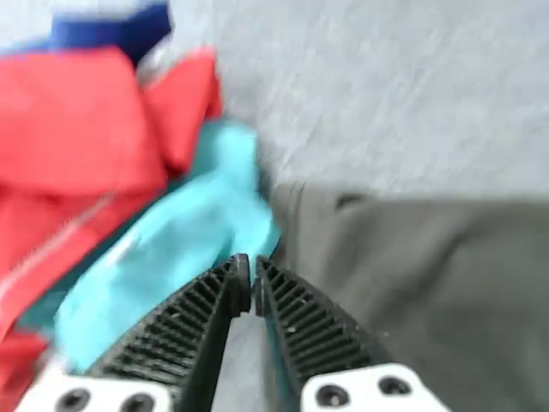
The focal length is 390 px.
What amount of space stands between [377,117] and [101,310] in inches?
9.02

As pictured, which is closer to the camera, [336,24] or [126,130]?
[126,130]

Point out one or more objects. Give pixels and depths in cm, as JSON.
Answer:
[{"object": "teal shirt", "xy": [171, 248], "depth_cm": 19.0}]

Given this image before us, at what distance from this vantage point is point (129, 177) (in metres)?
0.20

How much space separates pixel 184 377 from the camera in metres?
0.08

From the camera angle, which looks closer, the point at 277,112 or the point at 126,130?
the point at 126,130

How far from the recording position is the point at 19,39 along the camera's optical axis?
41.9 centimetres

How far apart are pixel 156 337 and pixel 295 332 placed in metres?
0.03

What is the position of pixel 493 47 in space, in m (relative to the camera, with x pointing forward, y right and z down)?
(0.306, 0.180, -0.120)

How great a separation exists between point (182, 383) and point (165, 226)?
4.57 inches

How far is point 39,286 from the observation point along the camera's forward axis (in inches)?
7.32

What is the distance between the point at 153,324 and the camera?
93mm

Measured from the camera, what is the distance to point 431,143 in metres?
0.28

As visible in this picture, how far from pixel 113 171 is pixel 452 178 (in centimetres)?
21.3

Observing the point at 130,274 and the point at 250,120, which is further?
the point at 250,120

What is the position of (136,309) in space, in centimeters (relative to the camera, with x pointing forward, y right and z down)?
(18.1, -5.9, 5.0)

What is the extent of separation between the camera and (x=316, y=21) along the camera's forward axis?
0.35 m

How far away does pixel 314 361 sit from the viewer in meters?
0.08
